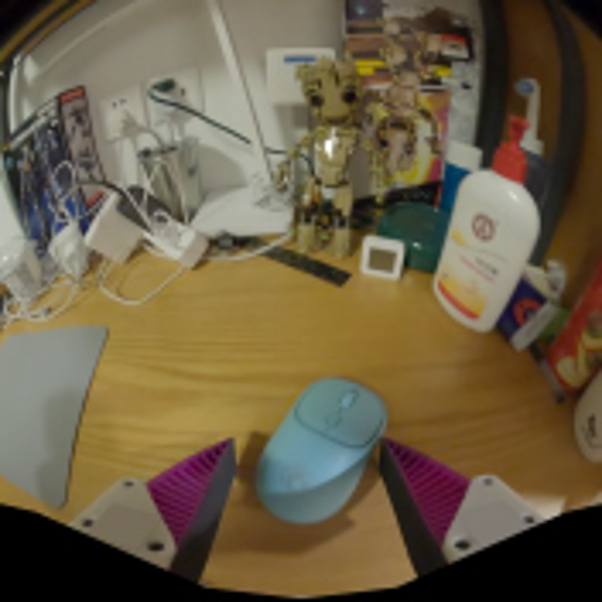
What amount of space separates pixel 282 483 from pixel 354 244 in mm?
292

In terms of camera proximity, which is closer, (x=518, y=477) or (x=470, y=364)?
(x=518, y=477)

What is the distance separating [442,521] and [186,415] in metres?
0.202

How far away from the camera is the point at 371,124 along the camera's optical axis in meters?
0.339

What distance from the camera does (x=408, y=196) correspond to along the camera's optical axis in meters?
0.406

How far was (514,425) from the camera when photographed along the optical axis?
0.604 ft

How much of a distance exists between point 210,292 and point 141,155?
24.0cm

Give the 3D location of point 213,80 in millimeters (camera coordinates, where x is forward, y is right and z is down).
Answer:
(336, -127, -332)

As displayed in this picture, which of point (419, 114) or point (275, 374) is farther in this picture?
point (419, 114)

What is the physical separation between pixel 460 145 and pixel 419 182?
0.320ft

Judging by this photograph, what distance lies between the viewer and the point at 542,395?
19.9cm

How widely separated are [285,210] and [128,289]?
23.3 centimetres

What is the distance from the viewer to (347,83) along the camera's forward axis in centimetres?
26.0

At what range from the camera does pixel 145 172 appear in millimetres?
356

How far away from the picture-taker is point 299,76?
272 millimetres

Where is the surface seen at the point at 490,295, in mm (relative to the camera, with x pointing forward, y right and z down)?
(223, 164, -8)

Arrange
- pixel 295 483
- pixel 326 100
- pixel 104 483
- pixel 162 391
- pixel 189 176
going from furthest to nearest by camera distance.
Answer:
1. pixel 189 176
2. pixel 326 100
3. pixel 162 391
4. pixel 104 483
5. pixel 295 483

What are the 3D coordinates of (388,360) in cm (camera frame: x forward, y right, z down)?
(24.2, 7.4, 5.0)

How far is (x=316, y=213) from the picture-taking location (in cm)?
33.6

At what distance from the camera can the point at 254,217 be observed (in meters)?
0.394

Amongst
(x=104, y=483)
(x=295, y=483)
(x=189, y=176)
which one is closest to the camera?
(x=295, y=483)

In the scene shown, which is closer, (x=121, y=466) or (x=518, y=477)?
(x=518, y=477)

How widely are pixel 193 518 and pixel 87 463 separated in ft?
0.617
